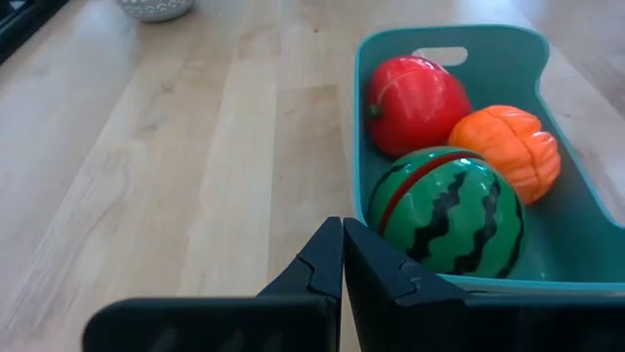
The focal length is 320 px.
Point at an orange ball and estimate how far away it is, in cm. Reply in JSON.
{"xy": [500, 132], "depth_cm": 14.5}
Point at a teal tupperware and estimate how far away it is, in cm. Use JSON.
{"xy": [571, 263], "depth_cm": 13.8}
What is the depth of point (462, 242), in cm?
11.3
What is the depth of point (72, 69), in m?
0.31
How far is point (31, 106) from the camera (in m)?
0.28
